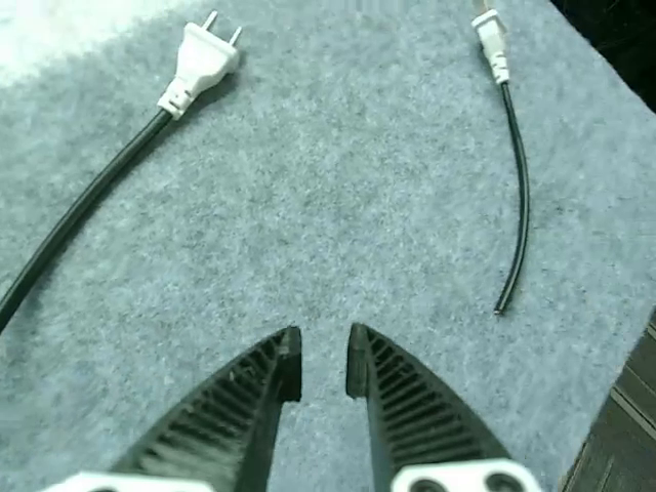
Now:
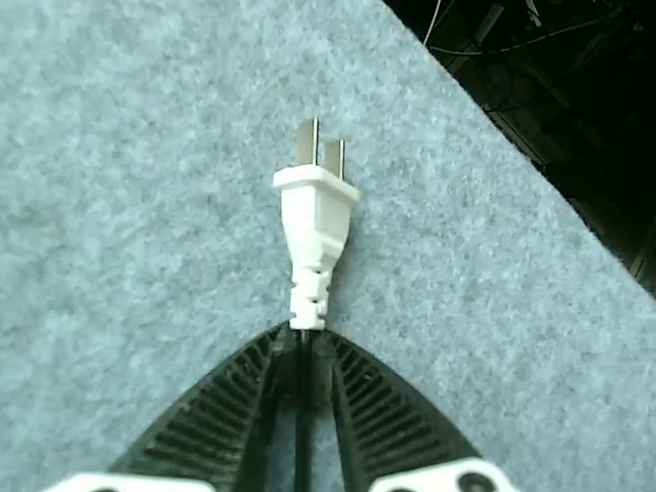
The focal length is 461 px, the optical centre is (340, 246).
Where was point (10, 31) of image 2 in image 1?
out of view
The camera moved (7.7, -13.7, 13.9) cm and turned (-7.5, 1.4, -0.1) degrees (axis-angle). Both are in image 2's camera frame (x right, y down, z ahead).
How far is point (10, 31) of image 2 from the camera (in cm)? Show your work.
Same point in image 1: out of view, so can't triangulate
Depth ≈ 10.5 cm
